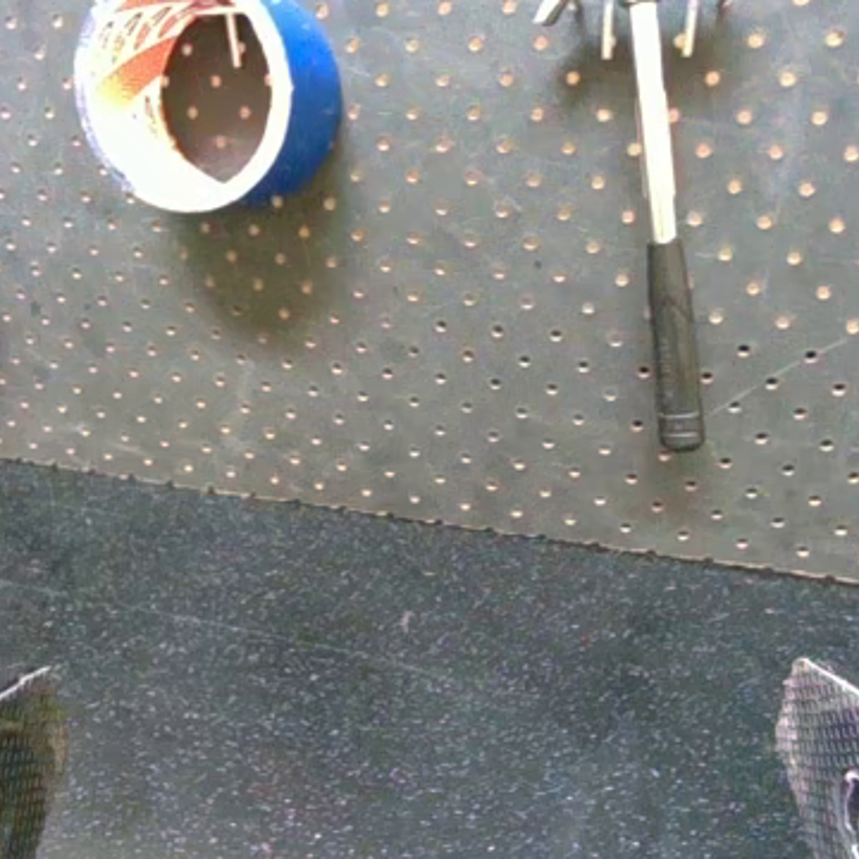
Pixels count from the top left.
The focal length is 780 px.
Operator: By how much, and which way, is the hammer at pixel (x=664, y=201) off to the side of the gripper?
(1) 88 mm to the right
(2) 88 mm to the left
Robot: (1) 88 mm to the right
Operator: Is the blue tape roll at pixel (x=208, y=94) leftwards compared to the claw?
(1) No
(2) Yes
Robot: (2) Yes
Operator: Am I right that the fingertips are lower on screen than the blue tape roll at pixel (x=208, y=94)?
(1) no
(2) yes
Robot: (2) yes
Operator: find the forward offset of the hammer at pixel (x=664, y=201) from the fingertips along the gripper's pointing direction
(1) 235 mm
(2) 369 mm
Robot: (1) 235 mm
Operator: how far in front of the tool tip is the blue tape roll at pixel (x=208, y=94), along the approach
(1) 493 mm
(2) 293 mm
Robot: (2) 293 mm
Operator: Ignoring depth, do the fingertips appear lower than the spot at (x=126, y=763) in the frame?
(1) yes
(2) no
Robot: (2) no
